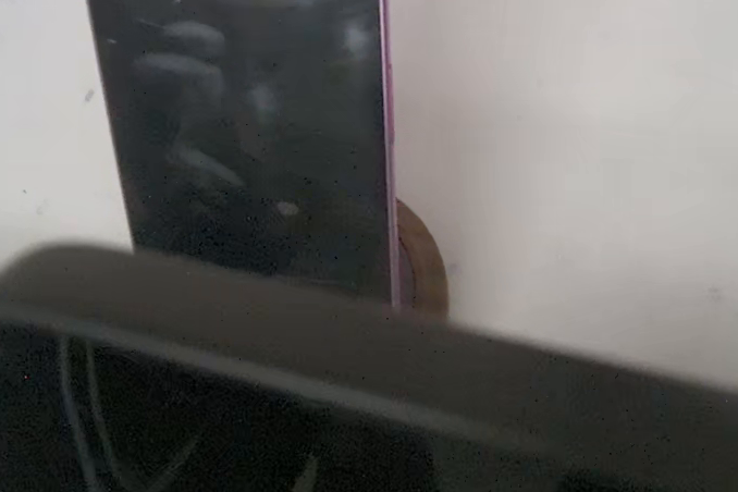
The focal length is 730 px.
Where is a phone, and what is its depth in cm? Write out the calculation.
Pixel: (241, 45)
Endpoints: (100, 72), (386, 59)
Size in the image = sqrt((386 - 100)^2 + (72 - 59)^2) = 286 px
Physical size ≈ 7.0 cm
Distance from the camera = focal length * physical size / size in the image = 730 * 7.0 / 286 = 17.9 cm
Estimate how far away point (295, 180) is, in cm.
18.5
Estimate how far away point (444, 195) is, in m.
0.28
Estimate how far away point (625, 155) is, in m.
0.28
